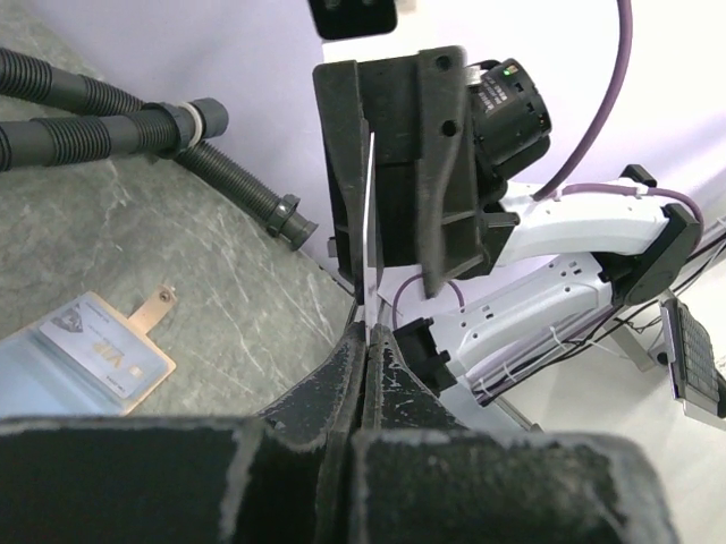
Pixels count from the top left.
Locate a card and estimate the distance from the camera (centimeters).
100,348, 42.1 cm
Which has more distance from the camera: the spot at pixel 399,417 or the spot at pixel 477,336?
the spot at pixel 477,336
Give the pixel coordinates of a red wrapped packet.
red wrapped packet not found
